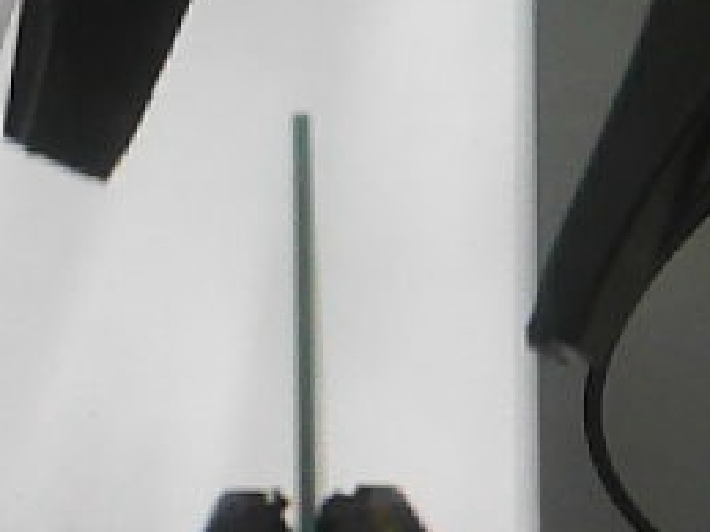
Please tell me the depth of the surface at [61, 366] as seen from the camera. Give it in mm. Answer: 374
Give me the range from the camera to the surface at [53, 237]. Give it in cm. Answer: 40
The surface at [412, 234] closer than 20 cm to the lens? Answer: No
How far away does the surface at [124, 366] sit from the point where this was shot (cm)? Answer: 38
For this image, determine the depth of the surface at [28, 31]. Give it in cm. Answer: 18
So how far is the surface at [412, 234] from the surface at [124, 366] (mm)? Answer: 96
